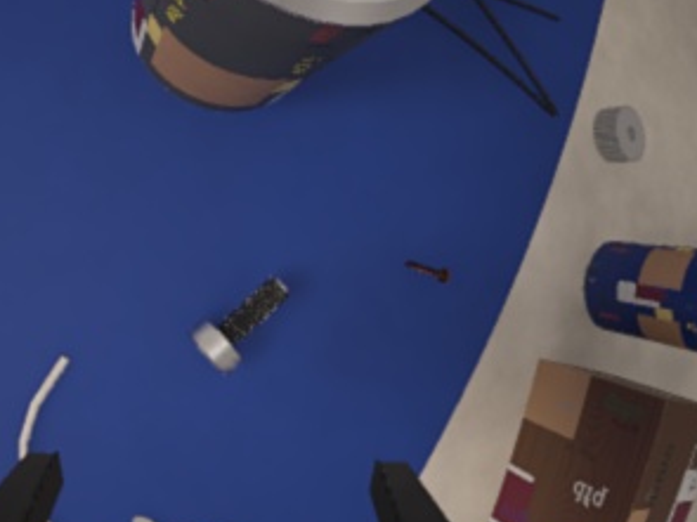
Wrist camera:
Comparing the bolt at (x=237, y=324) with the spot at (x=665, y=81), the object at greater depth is the spot at (x=665, y=81).
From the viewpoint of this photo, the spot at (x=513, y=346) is 29.0 centimeters away.
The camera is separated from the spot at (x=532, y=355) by 29.7 centimeters.
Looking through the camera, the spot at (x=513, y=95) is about 27.9 centimeters away.
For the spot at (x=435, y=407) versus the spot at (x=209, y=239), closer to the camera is the spot at (x=209, y=239).
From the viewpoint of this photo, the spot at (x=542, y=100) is 28.4 centimeters away.
